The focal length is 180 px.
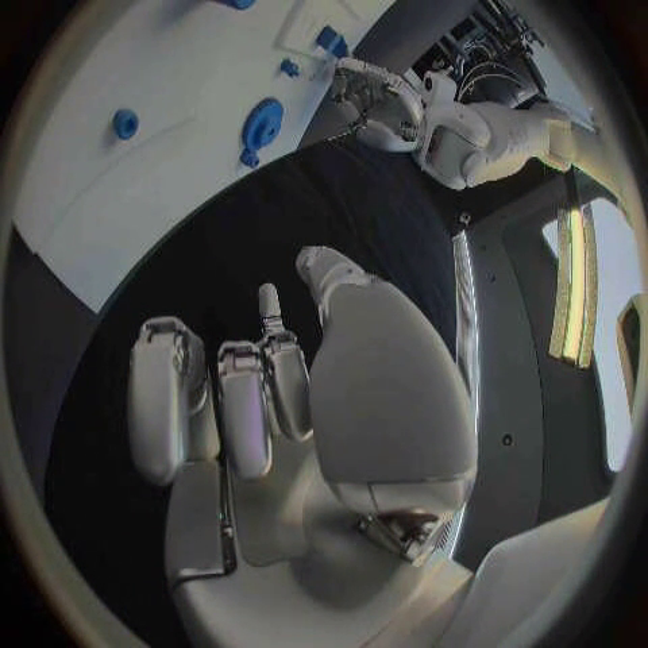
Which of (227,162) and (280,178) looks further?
(280,178)

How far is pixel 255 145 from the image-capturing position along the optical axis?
17.2cm

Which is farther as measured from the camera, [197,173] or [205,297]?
[205,297]

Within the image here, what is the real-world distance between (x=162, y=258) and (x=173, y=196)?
2.27 inches

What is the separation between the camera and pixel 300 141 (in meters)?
0.285

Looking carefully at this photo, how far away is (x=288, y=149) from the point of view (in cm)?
27.4

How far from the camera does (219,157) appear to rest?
150 millimetres

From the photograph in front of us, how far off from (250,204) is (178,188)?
0.382 feet

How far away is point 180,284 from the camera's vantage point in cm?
16.5

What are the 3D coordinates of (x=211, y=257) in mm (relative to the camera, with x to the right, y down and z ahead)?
(-132, -64, 191)

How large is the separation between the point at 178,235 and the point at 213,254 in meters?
0.048

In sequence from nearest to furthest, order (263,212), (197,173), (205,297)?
(197,173), (205,297), (263,212)

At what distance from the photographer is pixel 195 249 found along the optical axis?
17.8cm

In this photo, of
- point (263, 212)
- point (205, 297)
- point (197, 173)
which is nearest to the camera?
point (197, 173)

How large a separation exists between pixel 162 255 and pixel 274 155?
0.222 m

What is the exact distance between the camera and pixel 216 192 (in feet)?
0.628

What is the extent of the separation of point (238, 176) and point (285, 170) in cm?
10.9

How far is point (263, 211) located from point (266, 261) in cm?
6.7

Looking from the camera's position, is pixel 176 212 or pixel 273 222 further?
pixel 273 222

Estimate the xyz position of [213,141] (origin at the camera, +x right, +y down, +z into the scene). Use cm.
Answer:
(-10.5, -14.3, 12.6)

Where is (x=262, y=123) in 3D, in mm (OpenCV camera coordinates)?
(-66, -182, 153)

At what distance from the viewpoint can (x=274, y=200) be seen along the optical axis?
265 millimetres

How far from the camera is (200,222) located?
182 millimetres
